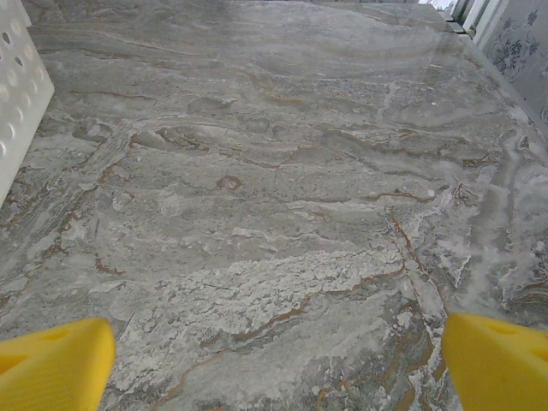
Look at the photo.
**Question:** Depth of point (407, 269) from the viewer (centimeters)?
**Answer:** About 17.2 centimeters.

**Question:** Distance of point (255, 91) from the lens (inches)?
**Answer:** It's 10.2 inches away.

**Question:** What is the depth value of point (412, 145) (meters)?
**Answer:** 0.231 meters from the camera.

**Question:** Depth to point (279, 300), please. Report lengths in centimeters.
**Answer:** About 15.9 centimeters.

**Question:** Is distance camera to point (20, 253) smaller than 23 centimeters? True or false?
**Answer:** True.

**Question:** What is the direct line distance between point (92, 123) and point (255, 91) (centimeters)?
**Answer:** 11.9 centimeters or so.

